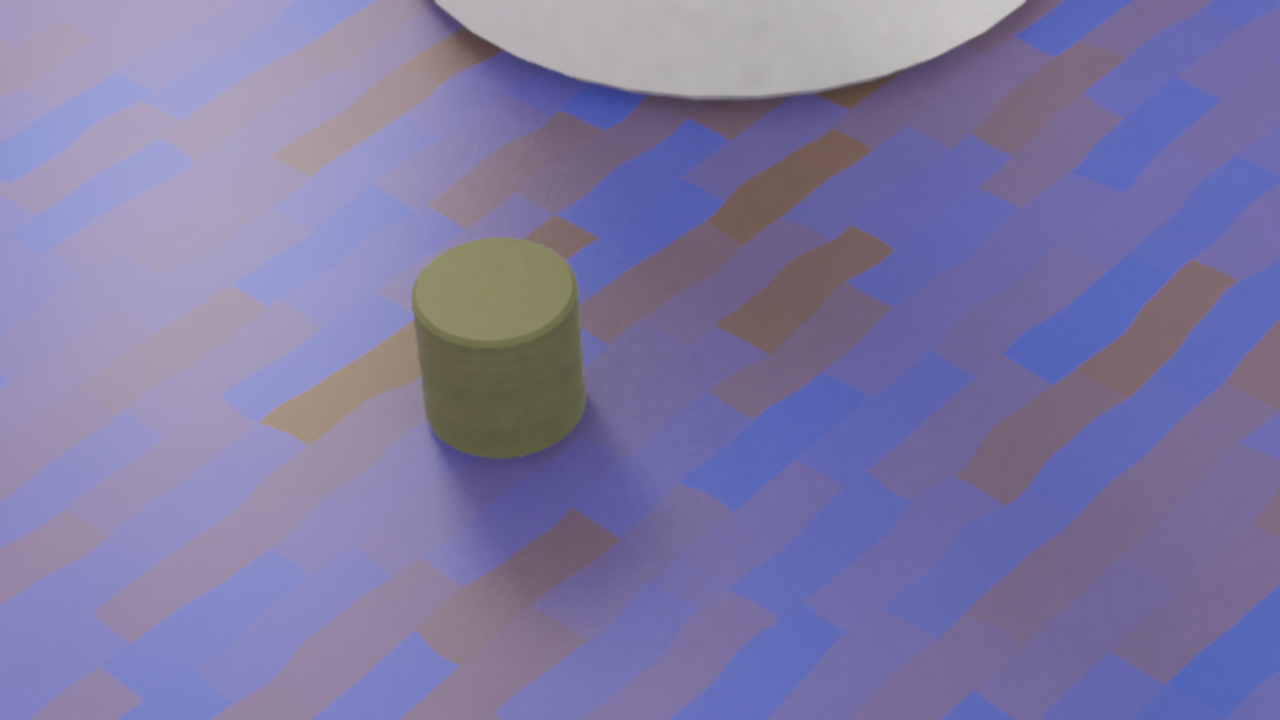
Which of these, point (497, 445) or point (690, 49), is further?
point (690, 49)

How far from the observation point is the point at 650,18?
22.13 inches

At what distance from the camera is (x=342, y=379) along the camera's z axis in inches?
20.59

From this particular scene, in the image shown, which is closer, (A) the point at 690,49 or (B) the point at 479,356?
(B) the point at 479,356

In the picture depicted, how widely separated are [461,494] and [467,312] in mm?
31

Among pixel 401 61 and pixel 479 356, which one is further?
pixel 401 61

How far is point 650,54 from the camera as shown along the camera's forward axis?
1.863 ft

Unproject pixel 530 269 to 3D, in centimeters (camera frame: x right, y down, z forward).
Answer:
(-1.8, -1.5, 50.1)

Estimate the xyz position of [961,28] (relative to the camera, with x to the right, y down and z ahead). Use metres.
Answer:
(0.063, -0.064, 0.579)

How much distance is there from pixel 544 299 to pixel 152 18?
0.15 metres

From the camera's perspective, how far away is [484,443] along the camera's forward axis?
504 millimetres

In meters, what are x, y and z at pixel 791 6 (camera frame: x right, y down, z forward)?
(0.028, -0.066, 0.558)

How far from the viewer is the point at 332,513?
1.636ft

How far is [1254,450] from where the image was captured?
1.644 ft

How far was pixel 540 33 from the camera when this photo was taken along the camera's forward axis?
576 millimetres

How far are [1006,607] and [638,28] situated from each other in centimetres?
14.7

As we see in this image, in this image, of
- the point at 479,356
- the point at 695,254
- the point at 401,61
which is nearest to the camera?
the point at 479,356

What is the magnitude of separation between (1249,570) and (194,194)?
8.29 inches

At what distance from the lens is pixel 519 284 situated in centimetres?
49.8

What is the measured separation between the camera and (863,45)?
56.8 cm

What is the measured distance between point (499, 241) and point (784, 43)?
0.09 meters

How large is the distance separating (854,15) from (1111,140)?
0.05 m

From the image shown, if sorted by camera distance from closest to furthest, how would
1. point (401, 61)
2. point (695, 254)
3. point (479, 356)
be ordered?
1. point (479, 356)
2. point (695, 254)
3. point (401, 61)
